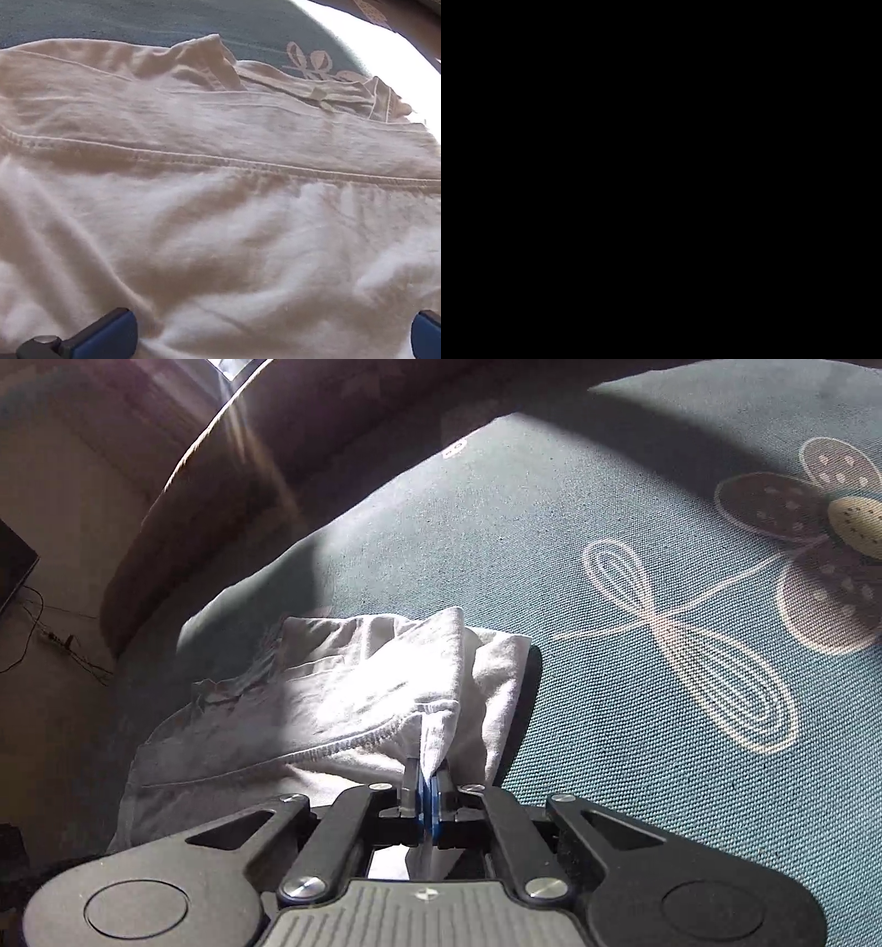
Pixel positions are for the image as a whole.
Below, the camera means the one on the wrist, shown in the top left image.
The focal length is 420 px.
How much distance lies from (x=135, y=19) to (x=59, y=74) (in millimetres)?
100

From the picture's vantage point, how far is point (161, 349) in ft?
0.50

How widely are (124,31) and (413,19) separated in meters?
0.63

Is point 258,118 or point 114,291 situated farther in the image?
point 258,118

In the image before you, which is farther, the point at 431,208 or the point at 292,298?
the point at 431,208

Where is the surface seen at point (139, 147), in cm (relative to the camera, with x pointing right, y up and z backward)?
(-4.2, 1.7, -21.4)

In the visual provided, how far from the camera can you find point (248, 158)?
24.5cm

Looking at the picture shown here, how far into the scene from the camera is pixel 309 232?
0.742 feet

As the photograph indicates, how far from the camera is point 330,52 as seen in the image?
403 mm

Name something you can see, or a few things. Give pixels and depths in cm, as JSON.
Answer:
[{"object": "white garment", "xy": [189, 199], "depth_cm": 20.5}]

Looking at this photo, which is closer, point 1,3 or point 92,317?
point 92,317

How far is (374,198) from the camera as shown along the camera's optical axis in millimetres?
274

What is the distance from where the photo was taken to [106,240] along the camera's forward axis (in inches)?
6.63

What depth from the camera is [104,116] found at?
0.22 m

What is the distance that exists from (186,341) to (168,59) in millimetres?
186

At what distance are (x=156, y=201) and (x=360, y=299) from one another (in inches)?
4.63

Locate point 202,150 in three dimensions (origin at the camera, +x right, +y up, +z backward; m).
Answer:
(-0.010, 0.016, -0.232)

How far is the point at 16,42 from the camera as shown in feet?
0.74
